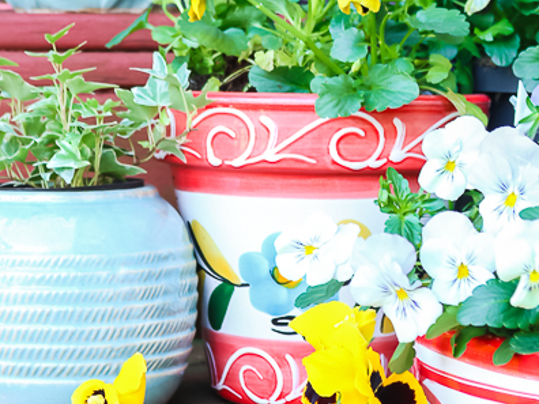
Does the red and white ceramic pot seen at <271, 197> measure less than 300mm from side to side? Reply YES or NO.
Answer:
YES.
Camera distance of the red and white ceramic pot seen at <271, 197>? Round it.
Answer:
It's roughly 42in from the lens.
